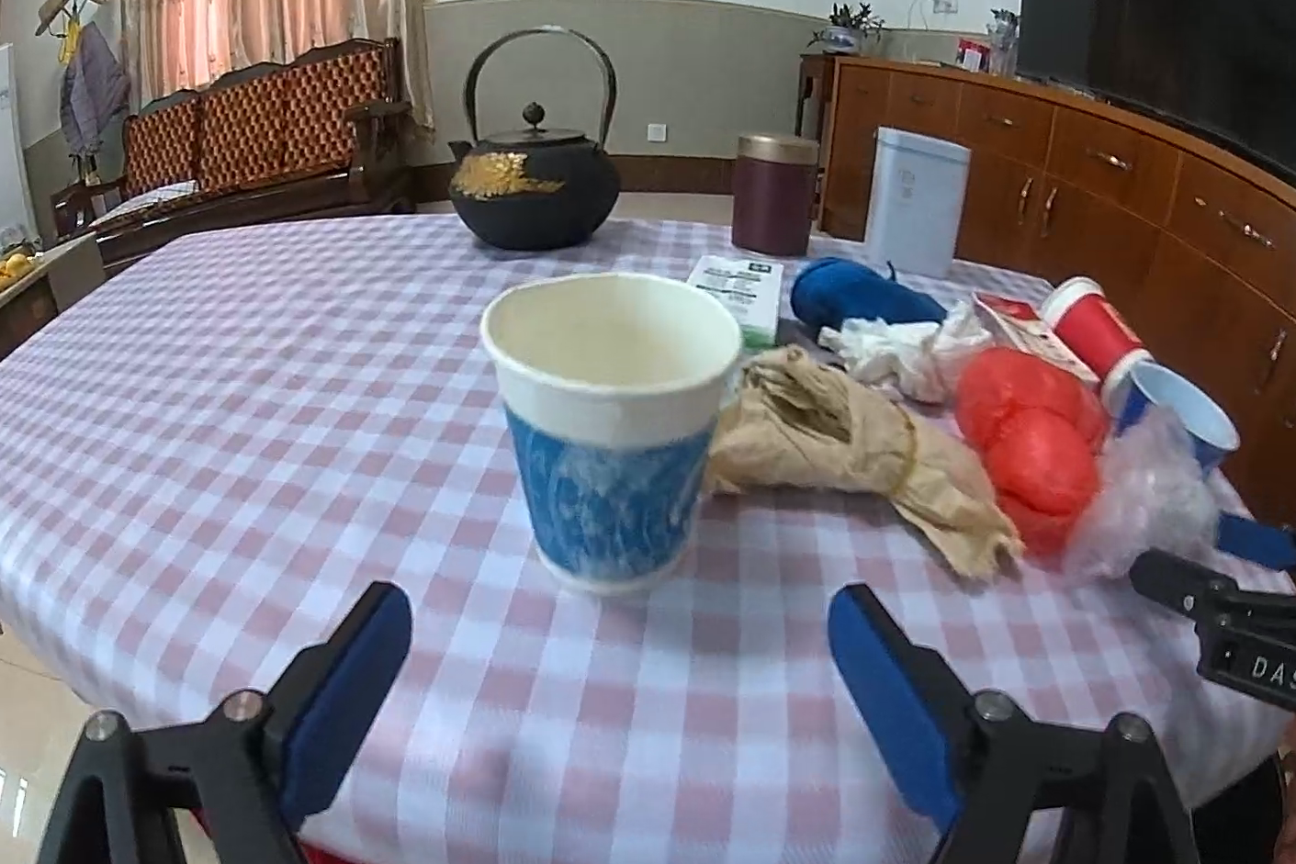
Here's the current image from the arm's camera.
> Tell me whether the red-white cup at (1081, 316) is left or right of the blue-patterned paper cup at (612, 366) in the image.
Right.
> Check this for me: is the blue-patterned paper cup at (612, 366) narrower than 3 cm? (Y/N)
N.
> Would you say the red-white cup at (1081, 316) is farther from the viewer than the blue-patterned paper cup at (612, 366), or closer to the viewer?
Farther.
